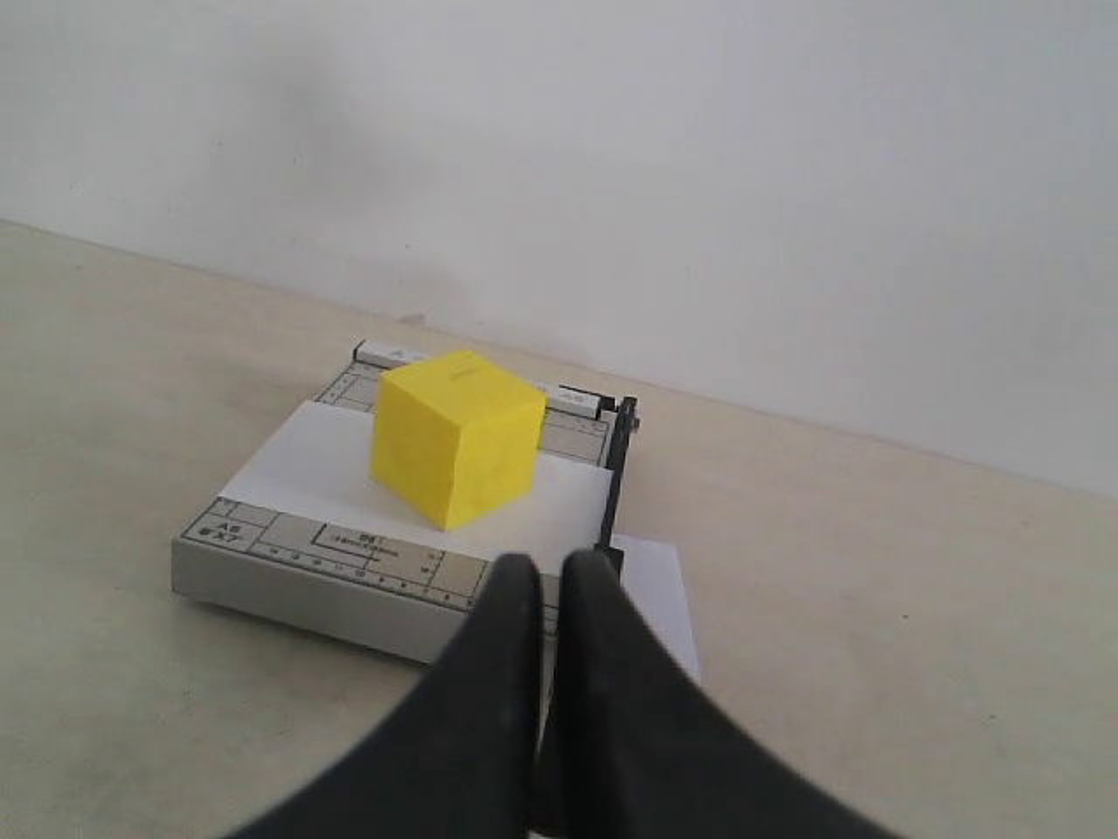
Prompt: Teleop here, how wide is the yellow cube at (458, 434) so I can set the jaws?
Response: My estimate is 3.3in.

Prompt: Measure how far the paper at (297, 464) and the yellow cube at (458, 434) are from each other.
Response: About 4.2in.

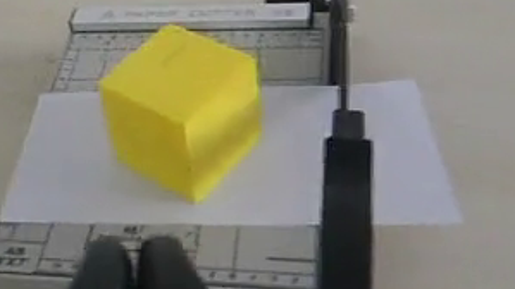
Prompt: Teleop here, how wide is the cube at (181, 109) so I can set the jaws?
Response: My estimate is 3.7in.

